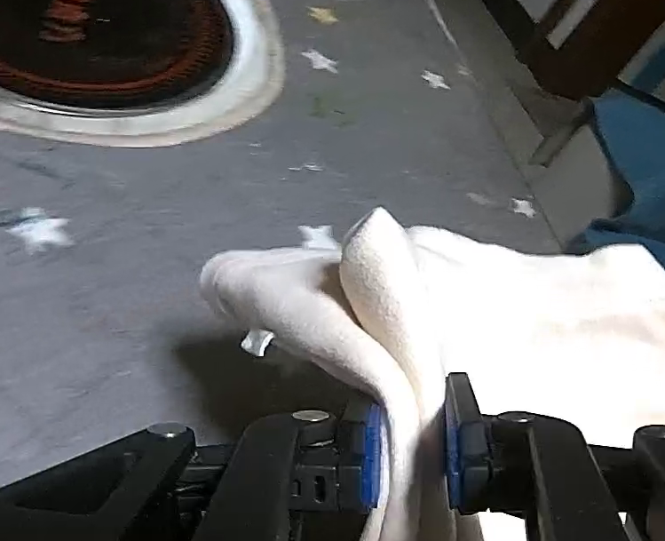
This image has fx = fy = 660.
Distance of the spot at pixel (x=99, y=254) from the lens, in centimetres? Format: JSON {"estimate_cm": 27.9}
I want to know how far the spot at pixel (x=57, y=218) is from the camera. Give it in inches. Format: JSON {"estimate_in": 11.0}
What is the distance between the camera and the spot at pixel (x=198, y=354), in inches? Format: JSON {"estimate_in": 10.7}
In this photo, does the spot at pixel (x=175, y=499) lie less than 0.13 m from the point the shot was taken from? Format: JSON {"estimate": true}
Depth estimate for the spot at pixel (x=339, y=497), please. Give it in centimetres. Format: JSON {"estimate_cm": 10.7}
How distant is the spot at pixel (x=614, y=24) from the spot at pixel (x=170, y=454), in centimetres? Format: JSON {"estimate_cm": 259.3}
